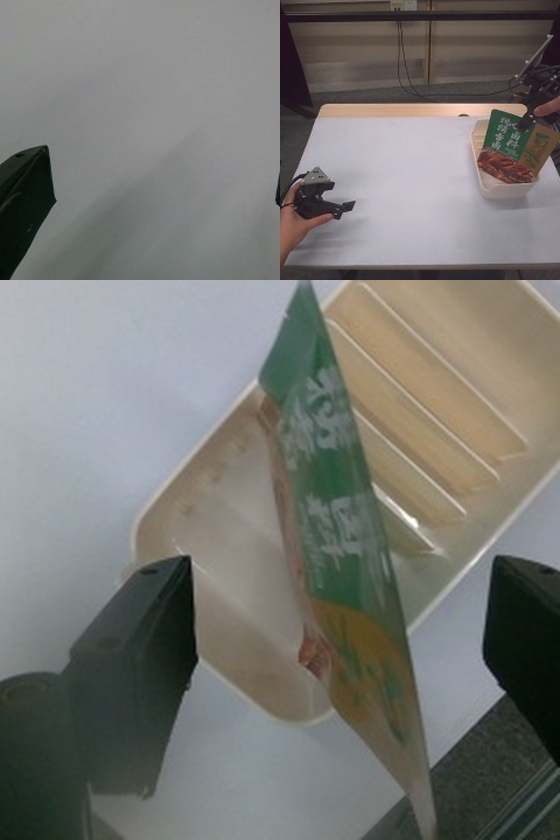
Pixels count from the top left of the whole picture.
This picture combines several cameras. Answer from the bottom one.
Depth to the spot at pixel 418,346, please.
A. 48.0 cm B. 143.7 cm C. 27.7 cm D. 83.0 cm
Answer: C.
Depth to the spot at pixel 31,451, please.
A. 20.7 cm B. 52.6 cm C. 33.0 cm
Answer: C.
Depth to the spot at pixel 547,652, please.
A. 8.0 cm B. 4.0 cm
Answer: A.
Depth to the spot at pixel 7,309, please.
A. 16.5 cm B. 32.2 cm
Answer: B.
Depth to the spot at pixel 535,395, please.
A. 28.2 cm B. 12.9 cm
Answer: A.
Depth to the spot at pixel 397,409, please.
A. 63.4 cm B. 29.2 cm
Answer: B.
